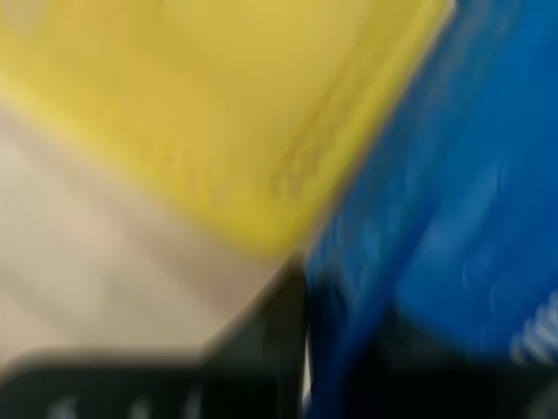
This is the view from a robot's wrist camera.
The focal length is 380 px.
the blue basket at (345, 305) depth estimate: 81 millimeters
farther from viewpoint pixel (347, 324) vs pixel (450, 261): Pixel (450, 261)
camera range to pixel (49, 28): 128 millimeters
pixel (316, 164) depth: 133 millimeters
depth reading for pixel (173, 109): 131 millimeters
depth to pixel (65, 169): 129 millimeters
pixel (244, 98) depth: 133 millimeters
